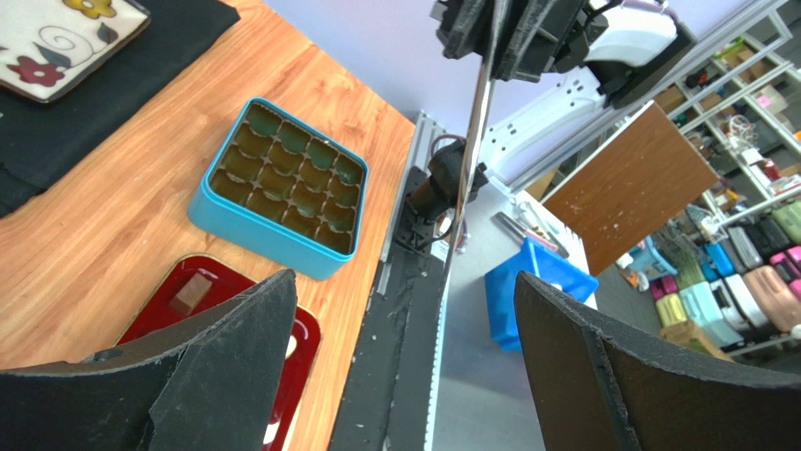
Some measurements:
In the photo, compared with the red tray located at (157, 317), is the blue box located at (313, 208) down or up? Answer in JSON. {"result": "up"}
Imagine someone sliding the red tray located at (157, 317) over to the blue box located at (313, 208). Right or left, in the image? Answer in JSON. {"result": "right"}
